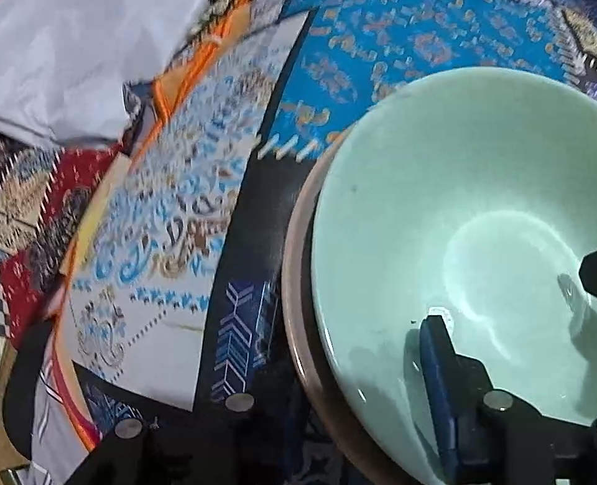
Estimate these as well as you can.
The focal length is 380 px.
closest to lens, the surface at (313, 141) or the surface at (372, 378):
the surface at (372, 378)
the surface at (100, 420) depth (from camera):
0.172 m
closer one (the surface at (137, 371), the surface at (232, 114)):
the surface at (137, 371)
